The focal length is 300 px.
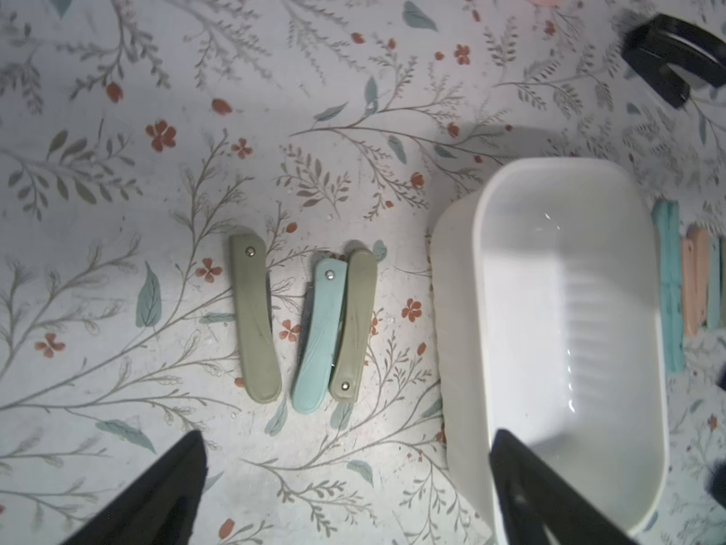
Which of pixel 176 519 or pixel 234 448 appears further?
pixel 234 448

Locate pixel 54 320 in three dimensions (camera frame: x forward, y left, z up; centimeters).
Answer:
(15.6, 16.8, -2.5)

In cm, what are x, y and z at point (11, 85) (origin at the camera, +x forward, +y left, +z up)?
(15.1, 18.7, 9.3)

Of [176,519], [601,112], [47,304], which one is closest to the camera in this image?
[176,519]

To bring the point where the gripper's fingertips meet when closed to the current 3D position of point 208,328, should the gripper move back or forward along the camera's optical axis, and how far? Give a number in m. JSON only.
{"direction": "forward", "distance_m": 0.090}

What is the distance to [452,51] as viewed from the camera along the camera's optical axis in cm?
25.5

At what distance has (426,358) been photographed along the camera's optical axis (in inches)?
9.52

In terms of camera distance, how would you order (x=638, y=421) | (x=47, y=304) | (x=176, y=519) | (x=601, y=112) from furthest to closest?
1. (x=601, y=112)
2. (x=638, y=421)
3. (x=47, y=304)
4. (x=176, y=519)

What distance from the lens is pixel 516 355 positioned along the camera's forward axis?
271mm

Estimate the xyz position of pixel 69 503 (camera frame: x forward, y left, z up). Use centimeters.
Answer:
(15.7, 16.0, -11.8)

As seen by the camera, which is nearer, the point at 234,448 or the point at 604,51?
the point at 234,448

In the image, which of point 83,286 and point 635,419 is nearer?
point 83,286

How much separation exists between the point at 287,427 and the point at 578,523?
174mm

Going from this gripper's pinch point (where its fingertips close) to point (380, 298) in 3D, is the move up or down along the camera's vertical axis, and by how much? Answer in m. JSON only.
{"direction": "up", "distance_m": 0.032}

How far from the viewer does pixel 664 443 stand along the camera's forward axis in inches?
9.40

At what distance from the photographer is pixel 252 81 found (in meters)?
0.20

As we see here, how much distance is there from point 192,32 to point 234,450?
24.7 centimetres

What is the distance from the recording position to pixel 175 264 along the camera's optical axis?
17.9 cm

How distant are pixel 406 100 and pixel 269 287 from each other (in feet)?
0.56

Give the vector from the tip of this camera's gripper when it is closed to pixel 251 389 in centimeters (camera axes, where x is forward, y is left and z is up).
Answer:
(8.9, 6.4, -1.7)

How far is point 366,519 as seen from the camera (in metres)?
0.22

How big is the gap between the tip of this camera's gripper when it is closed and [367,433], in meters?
0.14

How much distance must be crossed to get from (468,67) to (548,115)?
0.09m

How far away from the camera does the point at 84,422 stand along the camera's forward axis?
0.526 feet

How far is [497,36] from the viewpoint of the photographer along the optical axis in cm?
27.3

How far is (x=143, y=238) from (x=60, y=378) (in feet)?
0.27

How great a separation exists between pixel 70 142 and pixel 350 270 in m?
0.18
